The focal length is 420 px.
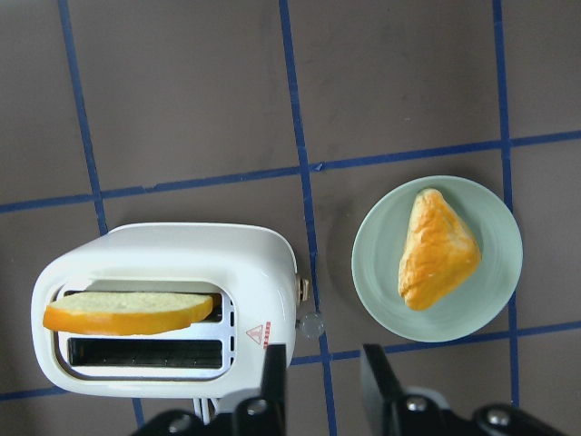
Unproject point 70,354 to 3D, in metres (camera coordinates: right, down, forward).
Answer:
(-0.194, 0.120, 0.360)

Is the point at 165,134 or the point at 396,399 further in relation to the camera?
the point at 165,134

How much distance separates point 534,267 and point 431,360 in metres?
0.171

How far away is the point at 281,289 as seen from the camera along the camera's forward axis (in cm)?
35.6

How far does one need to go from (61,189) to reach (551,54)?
590 mm

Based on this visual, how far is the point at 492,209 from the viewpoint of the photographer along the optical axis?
1.597 ft

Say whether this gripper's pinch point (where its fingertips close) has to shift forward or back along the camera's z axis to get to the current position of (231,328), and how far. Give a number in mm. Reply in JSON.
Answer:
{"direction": "forward", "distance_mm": 195}

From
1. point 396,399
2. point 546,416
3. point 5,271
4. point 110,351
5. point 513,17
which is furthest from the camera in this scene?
point 546,416

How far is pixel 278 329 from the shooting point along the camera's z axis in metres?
0.351

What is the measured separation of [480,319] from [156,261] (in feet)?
1.248

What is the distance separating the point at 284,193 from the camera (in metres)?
0.498

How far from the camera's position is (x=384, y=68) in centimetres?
47.7

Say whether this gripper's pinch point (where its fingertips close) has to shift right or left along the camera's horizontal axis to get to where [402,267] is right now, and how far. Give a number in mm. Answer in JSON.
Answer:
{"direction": "right", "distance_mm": 112}

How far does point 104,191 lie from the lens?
496mm

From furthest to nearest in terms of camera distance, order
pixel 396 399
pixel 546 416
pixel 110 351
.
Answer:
pixel 546 416 > pixel 110 351 > pixel 396 399

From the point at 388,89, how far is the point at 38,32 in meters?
0.399

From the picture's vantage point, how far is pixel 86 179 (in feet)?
1.619

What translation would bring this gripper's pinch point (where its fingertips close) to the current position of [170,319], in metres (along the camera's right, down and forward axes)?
(-0.096, 0.010, 0.123)

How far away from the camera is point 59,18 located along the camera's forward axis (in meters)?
0.465

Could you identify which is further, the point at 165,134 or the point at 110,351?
the point at 165,134

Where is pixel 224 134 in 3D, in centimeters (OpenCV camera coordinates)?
(-8.3, -9.3, 48.7)

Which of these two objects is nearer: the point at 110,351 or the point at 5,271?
the point at 110,351

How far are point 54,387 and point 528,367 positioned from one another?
611mm

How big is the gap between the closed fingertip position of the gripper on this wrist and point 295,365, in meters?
0.394

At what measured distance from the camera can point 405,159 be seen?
0.494m

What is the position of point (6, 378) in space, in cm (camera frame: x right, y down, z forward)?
(-37.2, 21.0, 53.5)
